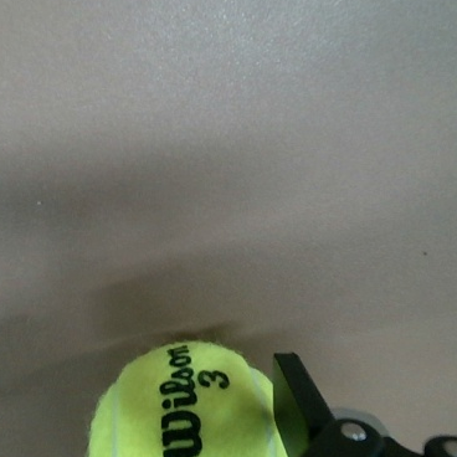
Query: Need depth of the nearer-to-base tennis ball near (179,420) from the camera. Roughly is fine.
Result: 5 inches
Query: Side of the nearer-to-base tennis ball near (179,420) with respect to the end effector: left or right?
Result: right
